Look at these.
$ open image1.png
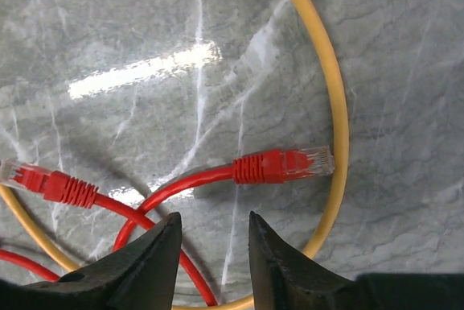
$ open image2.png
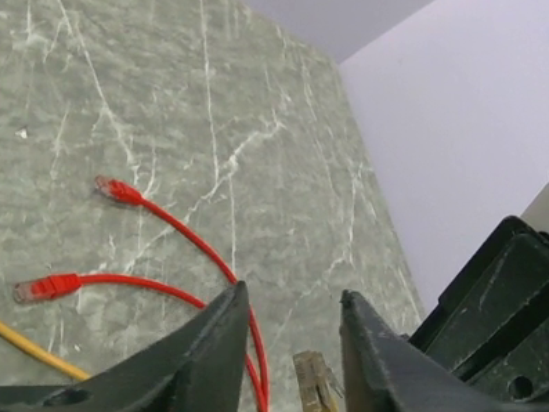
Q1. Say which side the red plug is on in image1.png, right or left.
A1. Left

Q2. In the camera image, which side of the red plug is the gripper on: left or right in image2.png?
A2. Right

